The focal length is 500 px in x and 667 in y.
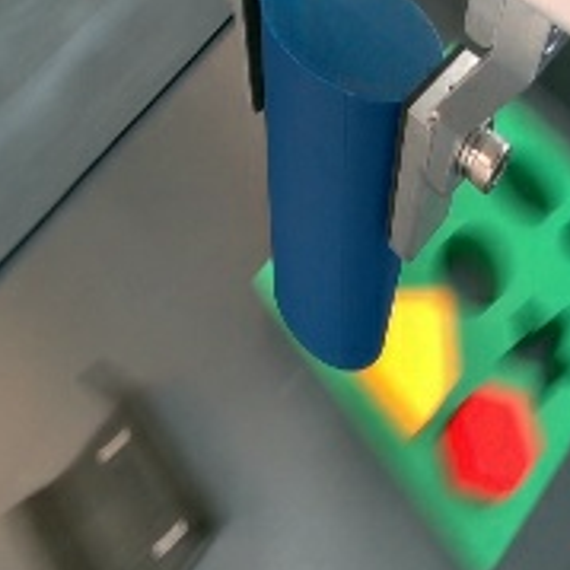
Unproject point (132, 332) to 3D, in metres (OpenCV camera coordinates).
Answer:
(-0.137, 0.032, 0.459)

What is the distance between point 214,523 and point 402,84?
0.351 metres

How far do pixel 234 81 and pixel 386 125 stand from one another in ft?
1.397

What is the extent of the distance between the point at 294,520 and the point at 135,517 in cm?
12.7

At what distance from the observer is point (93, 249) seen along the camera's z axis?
0.487m

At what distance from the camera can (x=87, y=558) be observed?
0.402m

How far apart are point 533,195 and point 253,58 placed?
33.2 cm

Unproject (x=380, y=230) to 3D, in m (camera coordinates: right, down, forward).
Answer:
(0.028, -0.012, 0.144)

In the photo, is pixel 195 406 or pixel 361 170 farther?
pixel 195 406

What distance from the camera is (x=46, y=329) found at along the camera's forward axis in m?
0.473

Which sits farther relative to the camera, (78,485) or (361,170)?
(78,485)

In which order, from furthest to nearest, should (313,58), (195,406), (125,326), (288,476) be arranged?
(125,326), (195,406), (288,476), (313,58)

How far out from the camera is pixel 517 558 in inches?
14.44

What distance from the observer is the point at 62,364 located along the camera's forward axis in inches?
18.15

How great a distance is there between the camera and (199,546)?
39.8cm

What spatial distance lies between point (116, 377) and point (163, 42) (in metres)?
0.258

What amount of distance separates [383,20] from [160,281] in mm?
372

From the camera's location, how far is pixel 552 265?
36.8 cm

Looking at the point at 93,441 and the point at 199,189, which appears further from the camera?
the point at 199,189

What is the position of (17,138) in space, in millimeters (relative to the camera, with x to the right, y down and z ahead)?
(-252, -104, 477)

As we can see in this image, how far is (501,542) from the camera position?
0.327 meters

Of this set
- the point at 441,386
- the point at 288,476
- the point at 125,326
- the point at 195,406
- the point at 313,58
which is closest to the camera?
the point at 313,58

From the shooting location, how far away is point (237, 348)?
1.448 ft
